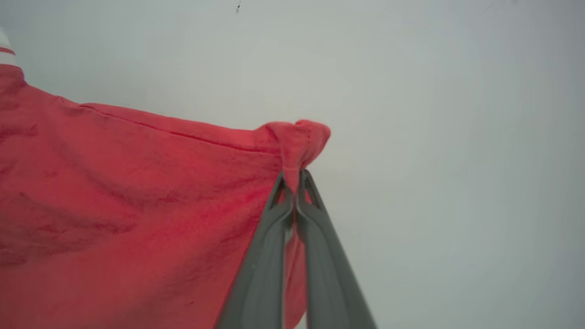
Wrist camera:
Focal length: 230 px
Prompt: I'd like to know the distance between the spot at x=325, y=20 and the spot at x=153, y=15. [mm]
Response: Roughly 269mm.

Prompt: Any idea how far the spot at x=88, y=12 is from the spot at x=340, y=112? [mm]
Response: Somewhere around 448mm.

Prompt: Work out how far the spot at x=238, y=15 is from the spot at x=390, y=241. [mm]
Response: Straight line: 463mm.

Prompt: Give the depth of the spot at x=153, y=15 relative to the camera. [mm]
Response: It's about 334mm away.

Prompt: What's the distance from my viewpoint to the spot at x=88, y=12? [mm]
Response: Around 349mm.

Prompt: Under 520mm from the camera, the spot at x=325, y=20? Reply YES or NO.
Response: YES

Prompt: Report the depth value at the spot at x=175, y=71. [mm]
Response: Close to 349mm.

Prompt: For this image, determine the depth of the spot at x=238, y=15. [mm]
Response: It's roughly 374mm from the lens.

